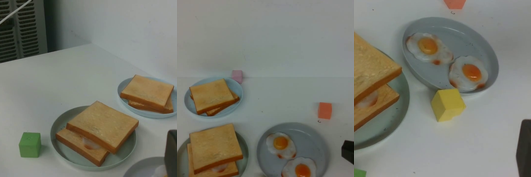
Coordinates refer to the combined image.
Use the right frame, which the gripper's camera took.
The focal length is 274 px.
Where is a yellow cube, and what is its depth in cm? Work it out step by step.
Position in the image: (447, 104)
Opposite edges: (432, 109), (461, 98)
Apparent span = √((461 - 432)² + (109 - 98)²) = 31 px
True span ≈ 4.7 cm
Distance = focal length × true span / apparent span = 274 × 4.7 / 31 = 41.5 cm
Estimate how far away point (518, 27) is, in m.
0.670
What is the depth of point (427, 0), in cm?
61.4
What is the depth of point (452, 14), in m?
0.609
